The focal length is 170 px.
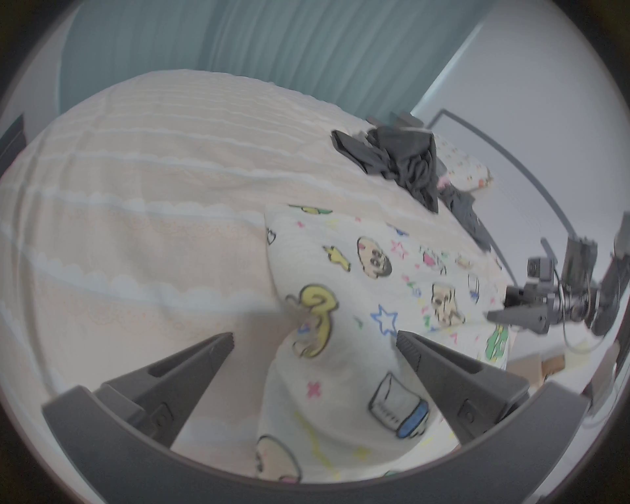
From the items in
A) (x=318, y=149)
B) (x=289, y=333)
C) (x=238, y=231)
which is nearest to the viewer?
(x=289, y=333)

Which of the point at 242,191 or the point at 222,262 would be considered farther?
the point at 242,191

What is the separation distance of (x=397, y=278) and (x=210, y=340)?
143 mm

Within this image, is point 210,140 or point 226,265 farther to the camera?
point 210,140

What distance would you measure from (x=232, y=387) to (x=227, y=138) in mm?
292

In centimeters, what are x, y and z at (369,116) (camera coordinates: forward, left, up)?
(129.1, -52.6, 127.8)

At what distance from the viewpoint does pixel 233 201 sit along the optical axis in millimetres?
148

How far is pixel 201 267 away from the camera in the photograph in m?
0.103

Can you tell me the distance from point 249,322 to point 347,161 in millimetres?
327

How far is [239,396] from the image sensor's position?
0.068 meters

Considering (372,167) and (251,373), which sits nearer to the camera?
(251,373)

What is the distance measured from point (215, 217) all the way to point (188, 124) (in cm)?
22.5

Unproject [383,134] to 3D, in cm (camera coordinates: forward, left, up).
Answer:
(40.8, -19.9, 33.8)

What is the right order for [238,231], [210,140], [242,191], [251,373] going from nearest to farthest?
[251,373]
[238,231]
[242,191]
[210,140]

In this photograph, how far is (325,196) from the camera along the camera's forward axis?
0.683 feet

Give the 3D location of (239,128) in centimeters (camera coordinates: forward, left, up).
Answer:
(24.0, 12.8, 21.4)

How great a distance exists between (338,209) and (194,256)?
0.163 metres

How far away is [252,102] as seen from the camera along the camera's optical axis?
35.7 centimetres

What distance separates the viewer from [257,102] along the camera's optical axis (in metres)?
0.370

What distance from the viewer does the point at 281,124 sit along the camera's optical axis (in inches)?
12.35

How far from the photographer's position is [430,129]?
102.1 cm

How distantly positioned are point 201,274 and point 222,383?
0.068 meters

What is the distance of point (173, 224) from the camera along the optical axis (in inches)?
4.41
